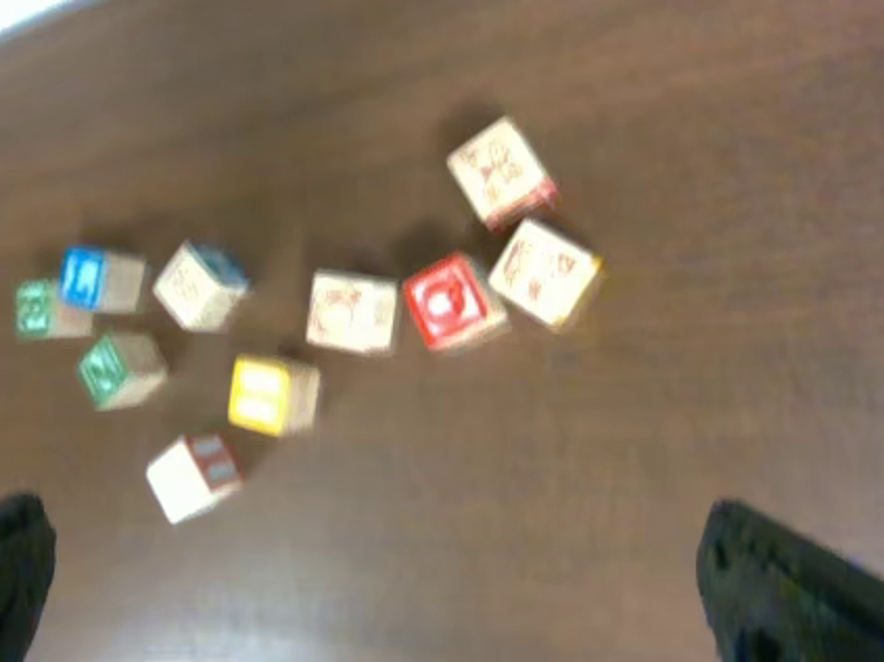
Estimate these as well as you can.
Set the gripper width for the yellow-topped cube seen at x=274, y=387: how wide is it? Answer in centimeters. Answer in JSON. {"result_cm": 4.1}
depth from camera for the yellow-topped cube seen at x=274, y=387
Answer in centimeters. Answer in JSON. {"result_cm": 31.4}
